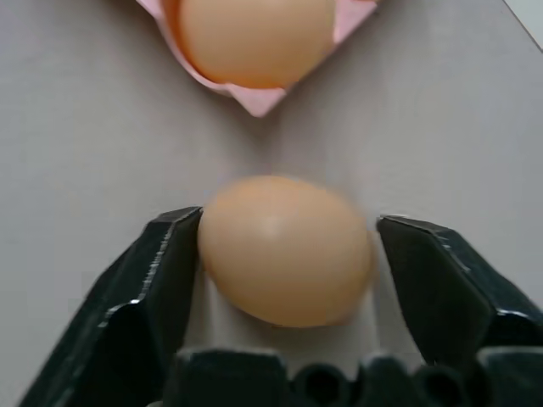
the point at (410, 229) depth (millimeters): 82
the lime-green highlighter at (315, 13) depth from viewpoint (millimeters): Can't see any lime-green highlighter
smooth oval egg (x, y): (284, 249)
